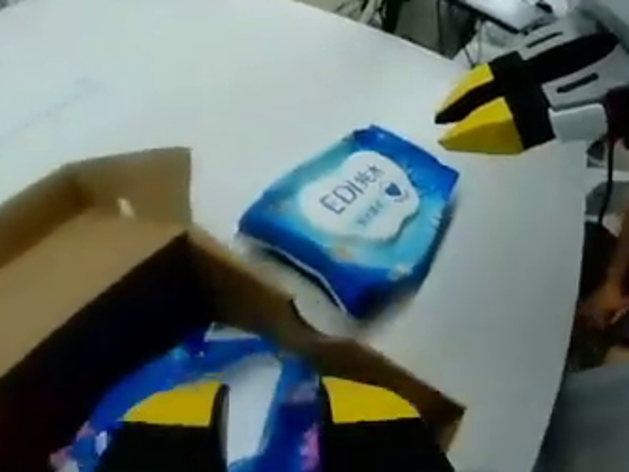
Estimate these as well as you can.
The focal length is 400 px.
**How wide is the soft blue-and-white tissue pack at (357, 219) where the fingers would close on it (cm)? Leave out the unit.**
12.0

